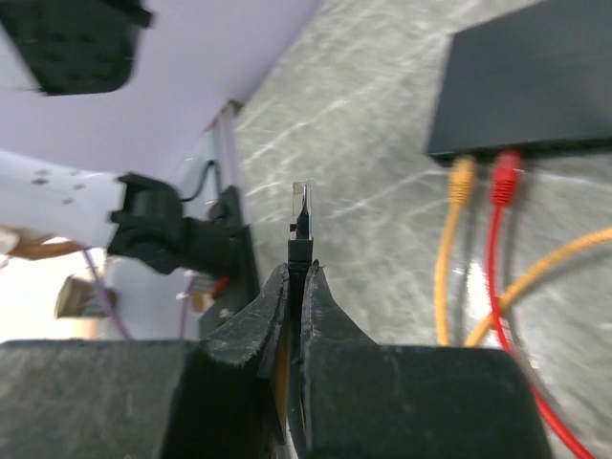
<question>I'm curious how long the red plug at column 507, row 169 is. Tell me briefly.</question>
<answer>Estimated 3.6 cm.</answer>
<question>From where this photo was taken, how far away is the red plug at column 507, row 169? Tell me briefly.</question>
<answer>22.8 cm or so.</answer>
